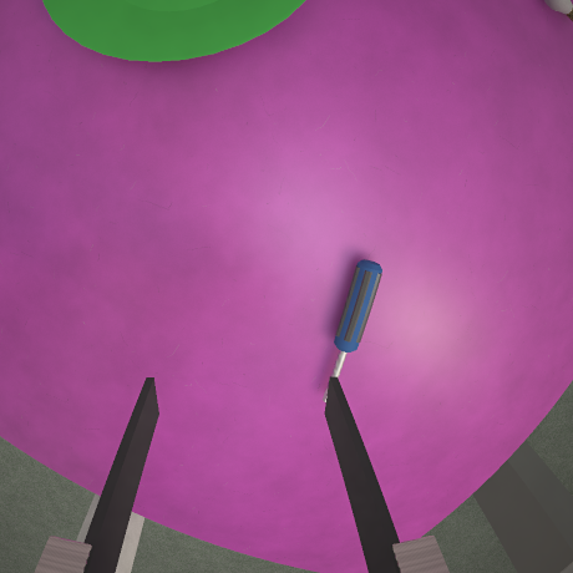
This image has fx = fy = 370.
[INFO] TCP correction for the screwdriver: Right: 77 mm / up: 11 mm
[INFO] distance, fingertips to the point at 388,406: 179 mm
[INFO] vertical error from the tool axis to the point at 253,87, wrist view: Up: 158 mm
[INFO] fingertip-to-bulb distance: 400 mm
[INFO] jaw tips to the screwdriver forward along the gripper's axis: 76 mm
